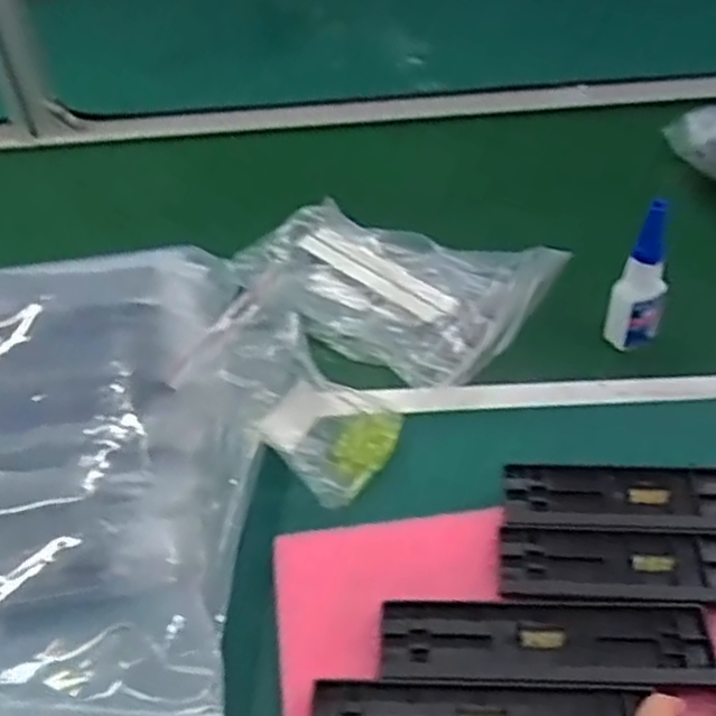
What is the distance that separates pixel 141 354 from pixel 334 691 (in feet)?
0.741

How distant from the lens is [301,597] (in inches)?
17.42

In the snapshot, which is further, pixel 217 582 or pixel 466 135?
pixel 466 135

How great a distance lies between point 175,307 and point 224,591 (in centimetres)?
19.2

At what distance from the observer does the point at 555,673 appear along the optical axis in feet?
1.302

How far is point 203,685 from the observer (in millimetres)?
361

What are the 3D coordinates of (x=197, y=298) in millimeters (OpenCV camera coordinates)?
(-110, -41, 571)

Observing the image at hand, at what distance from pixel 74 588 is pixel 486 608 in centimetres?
22.1

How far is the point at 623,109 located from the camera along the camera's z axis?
844 millimetres

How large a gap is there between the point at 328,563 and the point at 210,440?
108 mm

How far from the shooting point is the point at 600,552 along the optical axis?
17.31 inches

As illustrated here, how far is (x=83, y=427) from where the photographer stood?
1.606 feet

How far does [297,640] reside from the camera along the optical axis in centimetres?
42.9

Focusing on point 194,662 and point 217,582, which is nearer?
point 194,662

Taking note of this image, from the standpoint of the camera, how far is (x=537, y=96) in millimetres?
852

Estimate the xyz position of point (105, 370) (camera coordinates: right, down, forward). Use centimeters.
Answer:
(-14.9, 0.7, 48.9)

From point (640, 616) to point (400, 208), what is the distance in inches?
22.80

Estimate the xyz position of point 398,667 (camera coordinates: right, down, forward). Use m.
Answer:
(0.019, 0.150, 0.400)

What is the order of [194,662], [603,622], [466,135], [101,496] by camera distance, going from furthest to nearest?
[466,135] → [101,496] → [603,622] → [194,662]

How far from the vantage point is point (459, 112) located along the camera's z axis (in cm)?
84.5

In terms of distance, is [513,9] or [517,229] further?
[517,229]

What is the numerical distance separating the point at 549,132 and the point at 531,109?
1.23 inches

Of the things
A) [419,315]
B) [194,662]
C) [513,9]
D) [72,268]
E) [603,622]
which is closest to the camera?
[194,662]
